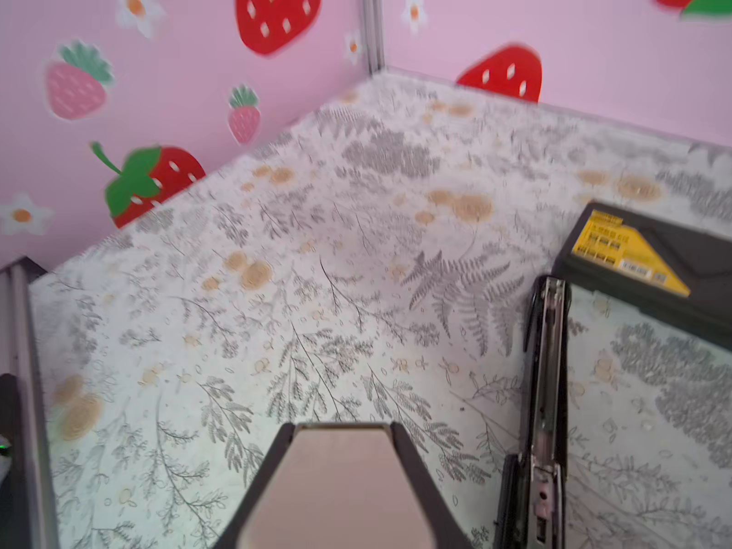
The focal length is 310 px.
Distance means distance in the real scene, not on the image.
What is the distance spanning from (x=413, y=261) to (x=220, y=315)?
0.709ft

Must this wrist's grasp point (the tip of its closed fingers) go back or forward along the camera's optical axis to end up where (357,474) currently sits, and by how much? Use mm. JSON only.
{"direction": "back", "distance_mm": 23}

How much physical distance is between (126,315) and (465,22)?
2.146 feet

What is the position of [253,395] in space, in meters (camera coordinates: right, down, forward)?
(-0.101, 0.101, 0.268)

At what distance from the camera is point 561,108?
494 mm

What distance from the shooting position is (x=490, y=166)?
16.25 inches

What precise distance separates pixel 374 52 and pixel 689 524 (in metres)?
0.767

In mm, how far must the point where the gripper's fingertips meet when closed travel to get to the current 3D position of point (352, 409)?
167

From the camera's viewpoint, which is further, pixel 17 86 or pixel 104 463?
pixel 17 86

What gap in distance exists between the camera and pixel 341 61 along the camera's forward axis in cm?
63.6

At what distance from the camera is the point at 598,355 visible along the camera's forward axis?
0.259 m

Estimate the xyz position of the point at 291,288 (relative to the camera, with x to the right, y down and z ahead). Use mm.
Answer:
(-83, 14, 334)

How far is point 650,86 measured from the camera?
0.414 m

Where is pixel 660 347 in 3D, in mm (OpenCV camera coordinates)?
(227, 53, 257)

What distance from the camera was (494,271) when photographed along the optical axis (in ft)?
1.037

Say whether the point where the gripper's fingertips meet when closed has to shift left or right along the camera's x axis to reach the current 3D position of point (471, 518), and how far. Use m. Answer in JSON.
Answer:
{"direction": "right", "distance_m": 0.075}

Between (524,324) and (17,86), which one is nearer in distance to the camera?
(524,324)

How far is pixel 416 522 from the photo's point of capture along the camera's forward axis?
0.056 meters

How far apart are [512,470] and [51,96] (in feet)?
2.051

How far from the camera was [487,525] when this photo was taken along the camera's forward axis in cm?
20.5

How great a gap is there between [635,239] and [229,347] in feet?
1.263

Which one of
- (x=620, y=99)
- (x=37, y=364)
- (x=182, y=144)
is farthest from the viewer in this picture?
(x=182, y=144)

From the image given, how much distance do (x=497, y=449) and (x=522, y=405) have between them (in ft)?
0.123

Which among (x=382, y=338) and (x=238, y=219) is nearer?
(x=382, y=338)

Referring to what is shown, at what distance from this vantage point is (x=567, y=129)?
0.438 m

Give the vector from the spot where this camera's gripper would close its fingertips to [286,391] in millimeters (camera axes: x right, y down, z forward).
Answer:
(-63, 48, 173)

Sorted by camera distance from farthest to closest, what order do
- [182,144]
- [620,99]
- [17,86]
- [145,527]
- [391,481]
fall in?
1. [182,144]
2. [620,99]
3. [17,86]
4. [145,527]
5. [391,481]
